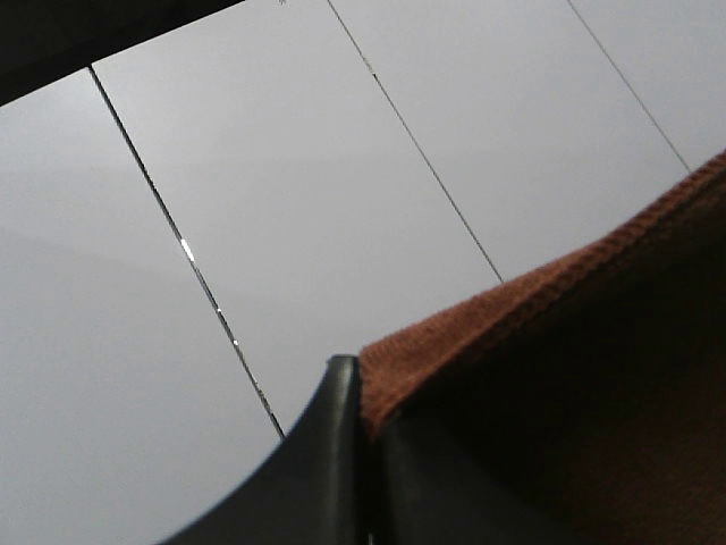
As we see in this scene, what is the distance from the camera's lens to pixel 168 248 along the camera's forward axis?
675 millimetres

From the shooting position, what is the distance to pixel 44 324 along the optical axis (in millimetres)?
632

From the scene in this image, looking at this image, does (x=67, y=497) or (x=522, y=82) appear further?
(x=522, y=82)

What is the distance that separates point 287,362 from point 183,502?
182mm

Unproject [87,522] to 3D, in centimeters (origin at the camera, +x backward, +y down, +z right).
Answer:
(-59.0, 28.7, -28.5)

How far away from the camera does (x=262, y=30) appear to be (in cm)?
76.9

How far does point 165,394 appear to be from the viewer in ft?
2.076

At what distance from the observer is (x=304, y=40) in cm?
77.6

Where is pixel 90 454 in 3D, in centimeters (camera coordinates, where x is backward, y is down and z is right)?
(-60.6, 22.2, -29.0)

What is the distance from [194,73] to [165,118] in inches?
2.94

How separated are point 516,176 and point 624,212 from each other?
0.161m

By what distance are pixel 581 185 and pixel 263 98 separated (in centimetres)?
45.5

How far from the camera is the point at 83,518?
59.0cm

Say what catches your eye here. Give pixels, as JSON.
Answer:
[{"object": "towel", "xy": [567, 375]}]

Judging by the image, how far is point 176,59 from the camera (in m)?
0.739

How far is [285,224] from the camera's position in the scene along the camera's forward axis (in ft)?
2.314
